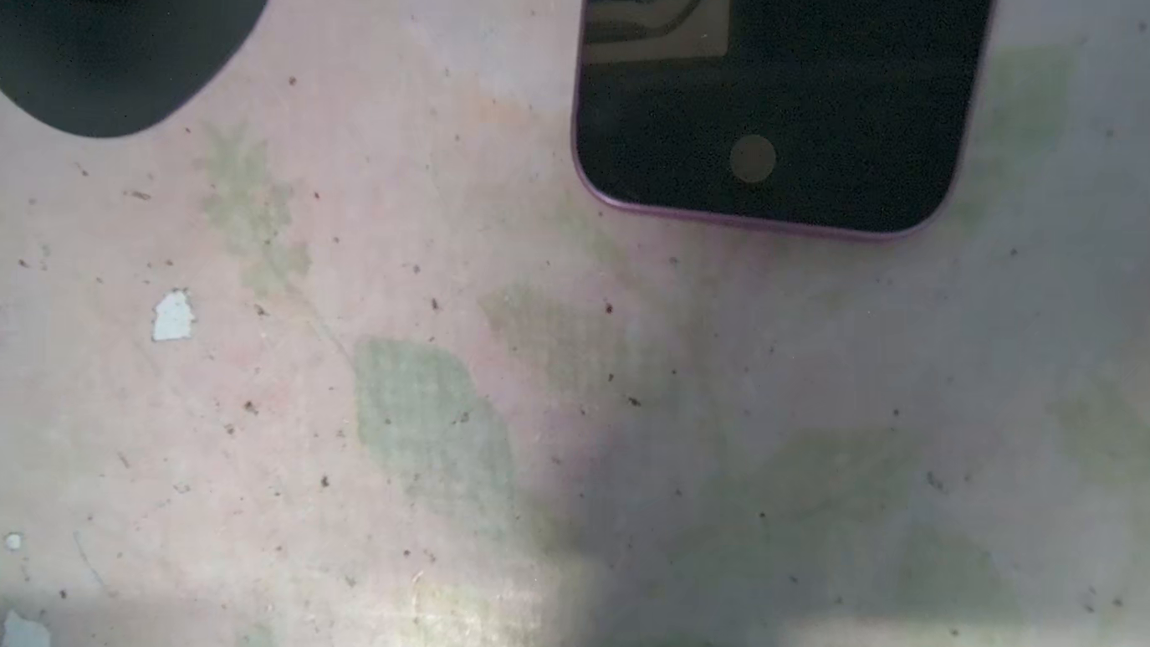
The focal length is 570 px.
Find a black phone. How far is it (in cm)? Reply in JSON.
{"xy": [789, 9], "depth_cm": 9.9}
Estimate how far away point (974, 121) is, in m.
0.106
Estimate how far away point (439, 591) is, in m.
0.133
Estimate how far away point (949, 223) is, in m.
0.109
